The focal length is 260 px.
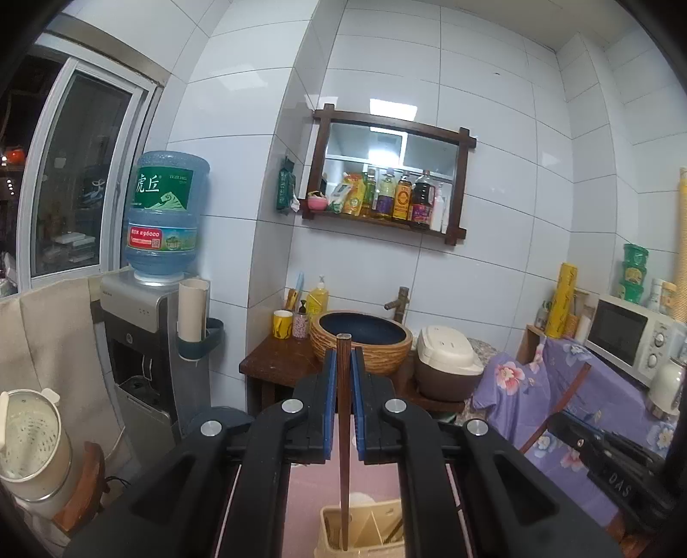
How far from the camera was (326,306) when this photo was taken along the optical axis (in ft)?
3.927

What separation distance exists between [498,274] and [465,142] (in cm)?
65.7

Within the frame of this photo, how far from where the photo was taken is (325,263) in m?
1.210

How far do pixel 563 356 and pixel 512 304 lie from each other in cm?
41.1

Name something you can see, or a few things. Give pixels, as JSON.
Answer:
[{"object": "dark brown wooden chopstick", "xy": [344, 442]}]

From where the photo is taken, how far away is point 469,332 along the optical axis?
1.206 metres

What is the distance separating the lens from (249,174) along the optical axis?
0.777 meters

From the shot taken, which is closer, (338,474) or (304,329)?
(338,474)

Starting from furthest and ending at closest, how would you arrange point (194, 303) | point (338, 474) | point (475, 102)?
point (475, 102)
point (194, 303)
point (338, 474)

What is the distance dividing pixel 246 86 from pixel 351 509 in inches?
46.92

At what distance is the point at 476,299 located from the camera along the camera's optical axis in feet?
3.852

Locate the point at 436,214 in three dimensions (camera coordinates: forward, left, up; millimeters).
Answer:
(1045, -391, 311)

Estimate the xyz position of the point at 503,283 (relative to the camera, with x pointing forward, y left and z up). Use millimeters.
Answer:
(1145, -793, 22)

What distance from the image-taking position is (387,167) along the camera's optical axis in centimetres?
108.0

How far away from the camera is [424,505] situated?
4.1 centimetres

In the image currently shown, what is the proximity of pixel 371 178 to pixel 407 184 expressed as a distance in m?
0.158

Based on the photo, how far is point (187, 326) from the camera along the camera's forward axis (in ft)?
2.138

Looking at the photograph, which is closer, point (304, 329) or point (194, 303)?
point (194, 303)
